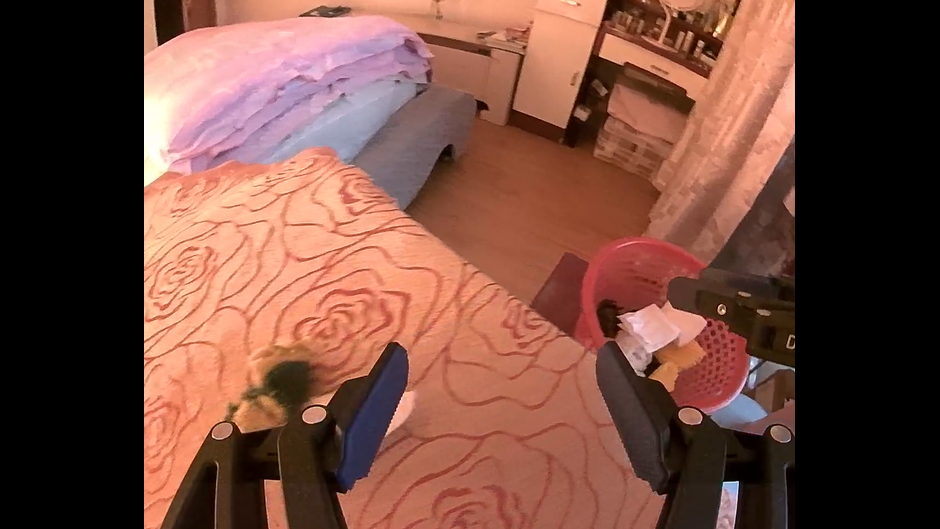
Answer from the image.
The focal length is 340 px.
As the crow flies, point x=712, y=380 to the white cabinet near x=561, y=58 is 138.9 cm.
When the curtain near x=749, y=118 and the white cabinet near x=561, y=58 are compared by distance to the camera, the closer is the curtain.
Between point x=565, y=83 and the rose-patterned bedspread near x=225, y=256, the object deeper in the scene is point x=565, y=83.
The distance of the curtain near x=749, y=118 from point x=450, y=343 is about 79.5 cm.
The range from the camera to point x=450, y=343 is 19.6 cm.
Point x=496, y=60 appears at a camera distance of 135.4 cm.
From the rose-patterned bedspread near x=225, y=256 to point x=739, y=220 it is 87.4 cm.
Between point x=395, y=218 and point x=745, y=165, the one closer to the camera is point x=395, y=218.
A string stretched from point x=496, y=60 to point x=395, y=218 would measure 142.6 cm.
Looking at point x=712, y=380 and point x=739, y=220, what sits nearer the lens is point x=712, y=380.
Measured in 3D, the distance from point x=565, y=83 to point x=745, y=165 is 97.2 cm.
